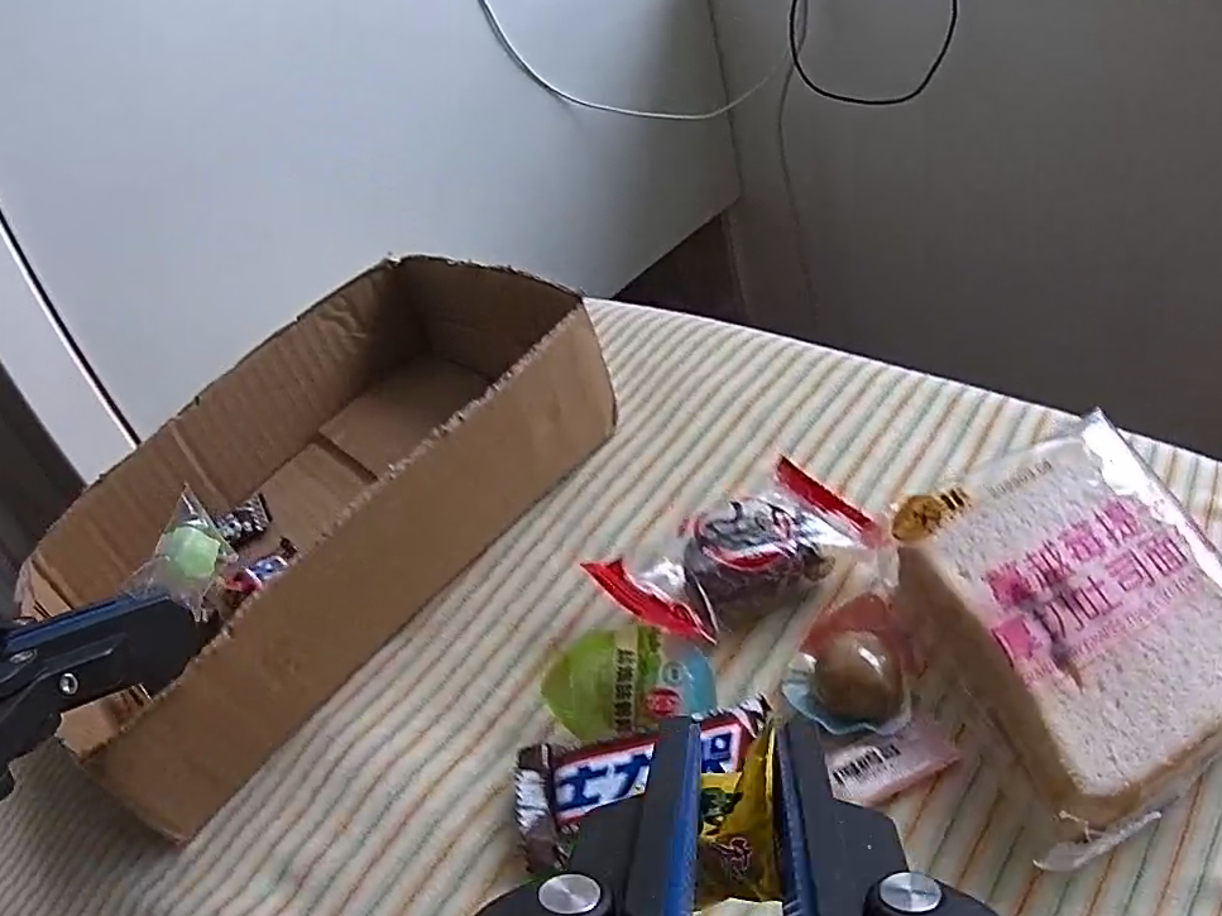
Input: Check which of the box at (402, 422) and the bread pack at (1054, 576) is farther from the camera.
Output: box
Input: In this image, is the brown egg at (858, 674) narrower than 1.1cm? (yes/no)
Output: no
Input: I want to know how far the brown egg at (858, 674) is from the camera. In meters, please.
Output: 0.219
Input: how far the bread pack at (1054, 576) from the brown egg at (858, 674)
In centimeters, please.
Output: 6.2
